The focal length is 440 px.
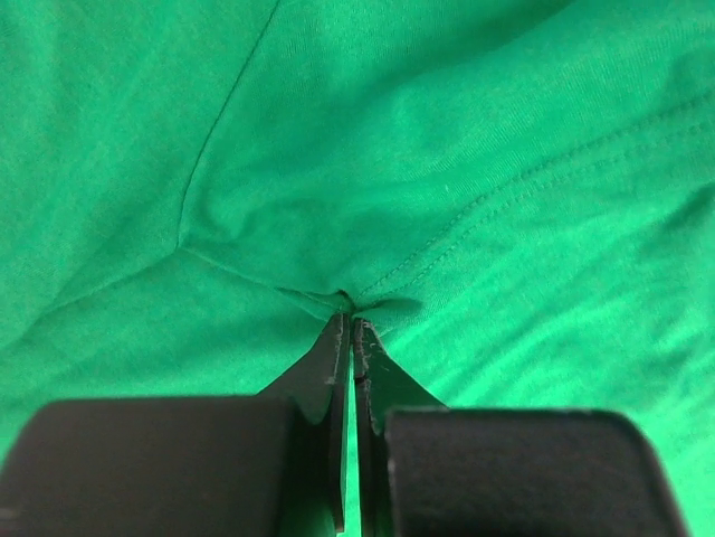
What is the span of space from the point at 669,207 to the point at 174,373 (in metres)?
0.188

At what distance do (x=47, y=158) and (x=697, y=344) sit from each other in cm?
24.4

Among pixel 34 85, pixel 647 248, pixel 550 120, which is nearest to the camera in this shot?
pixel 34 85

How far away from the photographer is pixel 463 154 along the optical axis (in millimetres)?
136

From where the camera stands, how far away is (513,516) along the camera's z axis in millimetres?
32

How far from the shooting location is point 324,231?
141mm

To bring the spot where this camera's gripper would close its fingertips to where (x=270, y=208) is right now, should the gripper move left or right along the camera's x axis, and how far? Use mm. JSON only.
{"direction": "left", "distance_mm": 26}

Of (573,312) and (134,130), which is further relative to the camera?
(573,312)

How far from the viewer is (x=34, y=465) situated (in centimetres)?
3.1

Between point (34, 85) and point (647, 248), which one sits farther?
point (647, 248)

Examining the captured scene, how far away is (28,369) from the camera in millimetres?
145

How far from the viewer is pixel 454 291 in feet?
0.505

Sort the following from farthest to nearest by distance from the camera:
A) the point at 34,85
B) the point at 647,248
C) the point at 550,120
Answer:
the point at 647,248 > the point at 550,120 > the point at 34,85

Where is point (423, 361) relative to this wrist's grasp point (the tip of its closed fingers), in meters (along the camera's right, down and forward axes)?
(0.027, 0.015, 0.019)

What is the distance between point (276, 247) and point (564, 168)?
3.93 inches

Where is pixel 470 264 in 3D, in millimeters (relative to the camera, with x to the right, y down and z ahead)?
(39, -3, 152)

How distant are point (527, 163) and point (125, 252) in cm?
13.2

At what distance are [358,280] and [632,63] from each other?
0.365 feet

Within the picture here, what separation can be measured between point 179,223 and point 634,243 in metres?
0.162

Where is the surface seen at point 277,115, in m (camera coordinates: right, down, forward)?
(-0.024, -0.046, 0.128)

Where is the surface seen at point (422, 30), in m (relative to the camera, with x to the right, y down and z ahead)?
(0.018, -0.069, 0.124)

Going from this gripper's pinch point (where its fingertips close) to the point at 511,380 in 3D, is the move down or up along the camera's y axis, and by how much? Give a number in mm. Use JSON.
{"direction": "down", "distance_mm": 26}

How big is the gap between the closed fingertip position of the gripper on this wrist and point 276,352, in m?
0.029

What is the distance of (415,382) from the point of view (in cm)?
9.0

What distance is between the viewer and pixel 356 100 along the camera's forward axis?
0.128m

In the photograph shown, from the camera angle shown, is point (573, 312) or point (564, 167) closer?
point (564, 167)

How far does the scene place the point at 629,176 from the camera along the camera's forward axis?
0.150 m
